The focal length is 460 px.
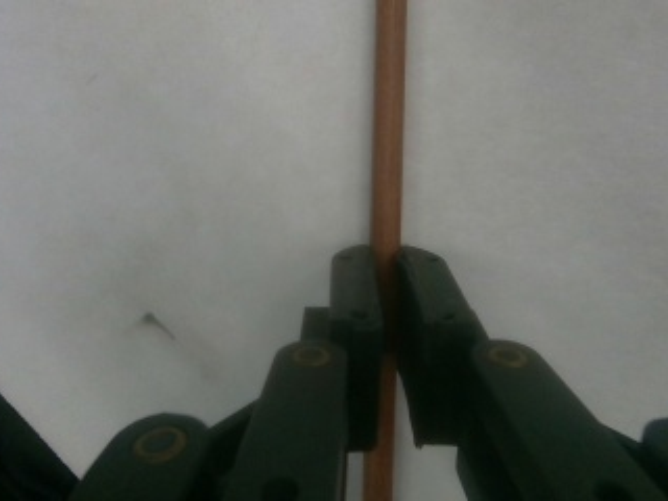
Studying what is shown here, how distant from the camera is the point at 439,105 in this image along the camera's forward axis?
10.3 cm

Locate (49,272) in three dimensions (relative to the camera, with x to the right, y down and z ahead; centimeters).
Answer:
(-7.1, 0.5, 11.4)

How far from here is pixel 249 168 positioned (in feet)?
0.352

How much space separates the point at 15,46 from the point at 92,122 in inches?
0.92

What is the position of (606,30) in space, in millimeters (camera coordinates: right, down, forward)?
(61, -49, 99)

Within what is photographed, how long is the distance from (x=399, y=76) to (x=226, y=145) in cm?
4.3

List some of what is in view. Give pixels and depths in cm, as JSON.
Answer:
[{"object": "thin brown chopstick", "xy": [387, 126], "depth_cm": 10.1}]

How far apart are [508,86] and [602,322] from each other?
0.062 metres

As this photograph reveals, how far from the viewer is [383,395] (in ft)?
0.314

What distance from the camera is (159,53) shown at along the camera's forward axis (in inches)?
4.08

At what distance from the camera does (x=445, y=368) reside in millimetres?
69

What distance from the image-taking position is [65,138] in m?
0.108

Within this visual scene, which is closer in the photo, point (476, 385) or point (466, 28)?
point (476, 385)

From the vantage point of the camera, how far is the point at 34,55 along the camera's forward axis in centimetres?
10.5

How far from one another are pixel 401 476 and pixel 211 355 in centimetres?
5.6

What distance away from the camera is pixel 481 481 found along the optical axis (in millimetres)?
63
